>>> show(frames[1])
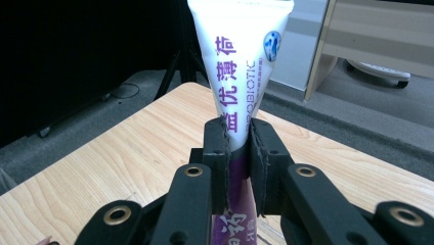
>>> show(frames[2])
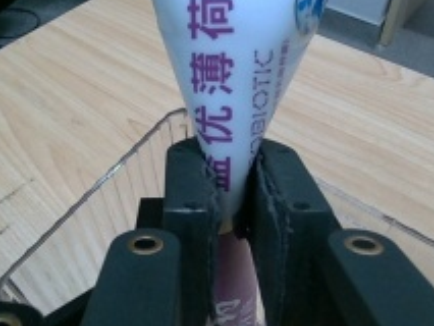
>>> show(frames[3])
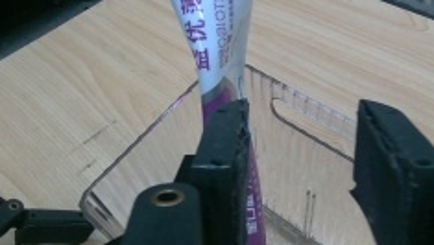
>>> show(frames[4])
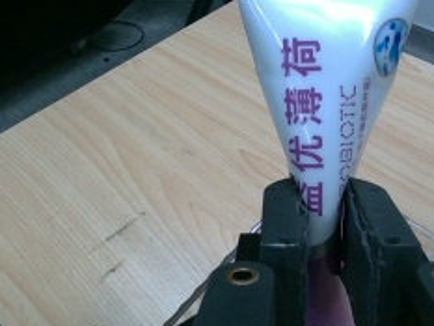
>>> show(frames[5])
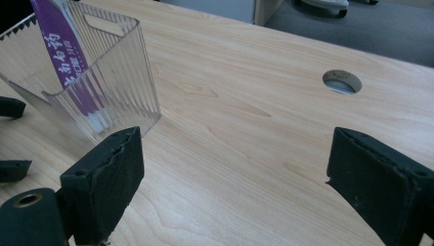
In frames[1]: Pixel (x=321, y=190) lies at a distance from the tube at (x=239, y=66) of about 5 centimeters.
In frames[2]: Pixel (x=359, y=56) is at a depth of 38 centimeters.
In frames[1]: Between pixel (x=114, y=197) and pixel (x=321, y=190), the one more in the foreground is pixel (x=321, y=190).
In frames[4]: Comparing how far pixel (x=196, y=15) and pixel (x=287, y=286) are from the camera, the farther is pixel (x=196, y=15).
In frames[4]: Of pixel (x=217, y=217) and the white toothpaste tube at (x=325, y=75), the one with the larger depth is pixel (x=217, y=217).
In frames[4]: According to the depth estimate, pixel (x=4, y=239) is 28 centimeters from the camera.
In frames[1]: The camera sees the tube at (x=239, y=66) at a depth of 8 centimeters.
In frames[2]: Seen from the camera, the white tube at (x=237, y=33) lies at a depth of 8 centimeters.
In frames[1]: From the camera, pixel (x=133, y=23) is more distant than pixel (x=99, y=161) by 110 centimeters.
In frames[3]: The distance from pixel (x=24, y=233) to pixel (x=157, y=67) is 18 centimeters.
